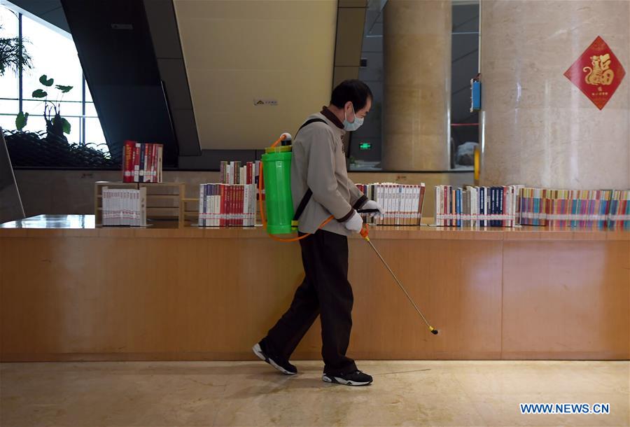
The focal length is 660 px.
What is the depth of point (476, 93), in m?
5.199
